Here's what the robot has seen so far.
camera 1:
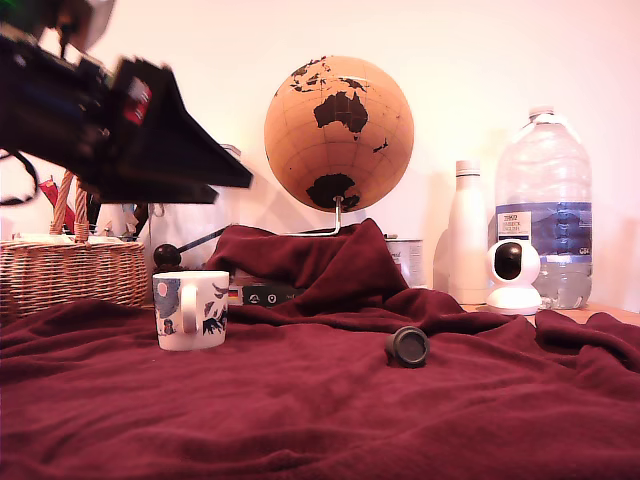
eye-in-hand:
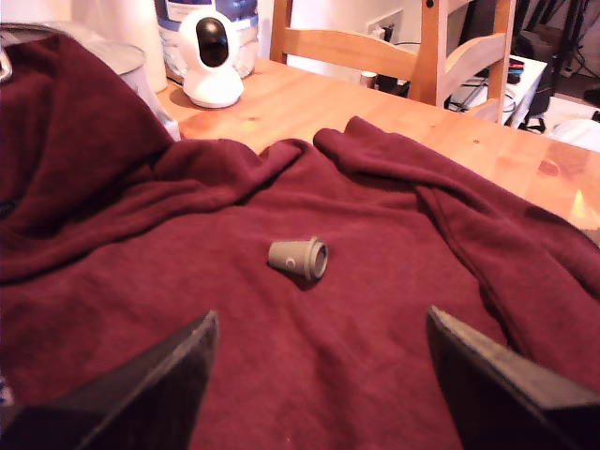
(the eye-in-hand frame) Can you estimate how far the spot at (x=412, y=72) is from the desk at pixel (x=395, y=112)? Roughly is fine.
18 centimetres.
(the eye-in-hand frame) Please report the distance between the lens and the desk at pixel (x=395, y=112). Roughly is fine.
61 centimetres.
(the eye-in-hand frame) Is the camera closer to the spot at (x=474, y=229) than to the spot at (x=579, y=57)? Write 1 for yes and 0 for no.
1
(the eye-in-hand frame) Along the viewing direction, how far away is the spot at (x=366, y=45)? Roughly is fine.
77 centimetres.
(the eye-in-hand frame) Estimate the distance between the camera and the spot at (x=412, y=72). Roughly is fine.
74 centimetres.
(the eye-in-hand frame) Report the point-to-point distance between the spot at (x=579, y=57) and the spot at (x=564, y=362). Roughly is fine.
318 centimetres.
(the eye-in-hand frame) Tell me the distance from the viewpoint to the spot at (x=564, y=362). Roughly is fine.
28 centimetres.
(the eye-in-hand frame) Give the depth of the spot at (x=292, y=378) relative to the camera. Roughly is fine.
28 centimetres.
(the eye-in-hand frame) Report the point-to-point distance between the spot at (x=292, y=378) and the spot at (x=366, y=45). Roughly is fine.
66 centimetres.
